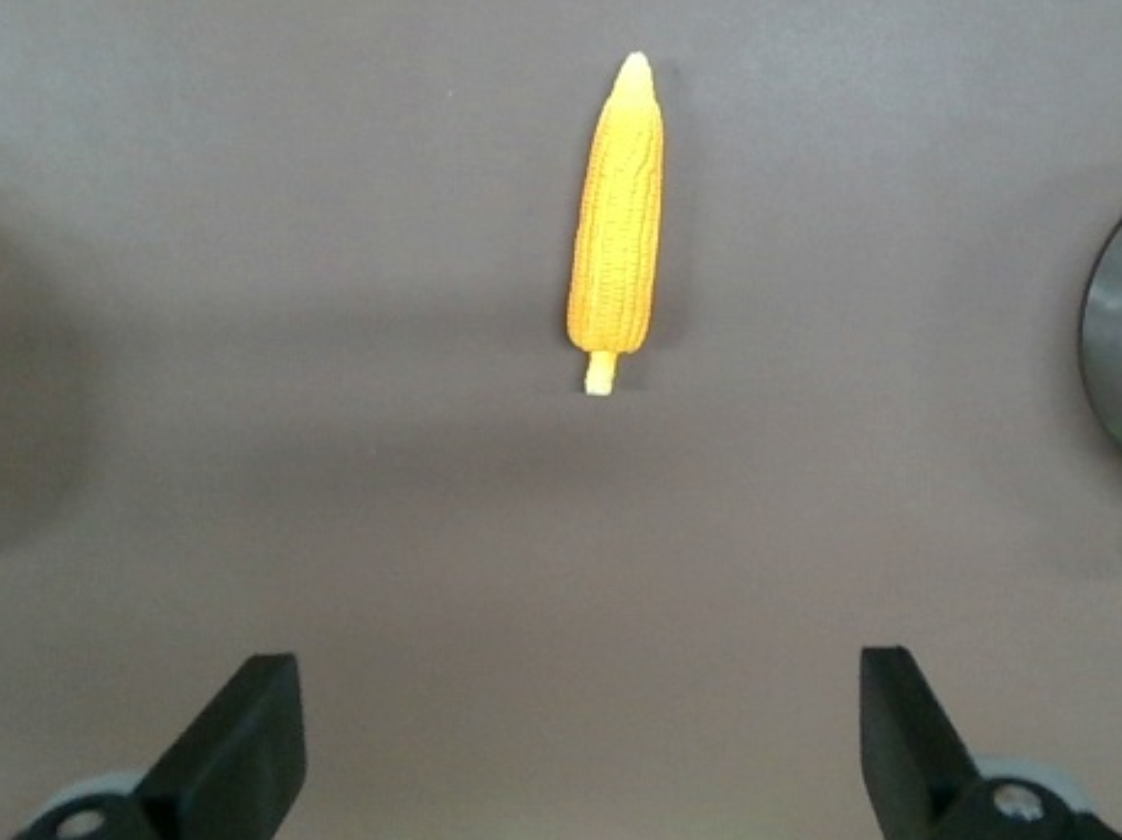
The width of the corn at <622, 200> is 0.048 m.
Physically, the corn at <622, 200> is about 0.211 m in length.
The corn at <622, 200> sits 0.567 m from the camera.
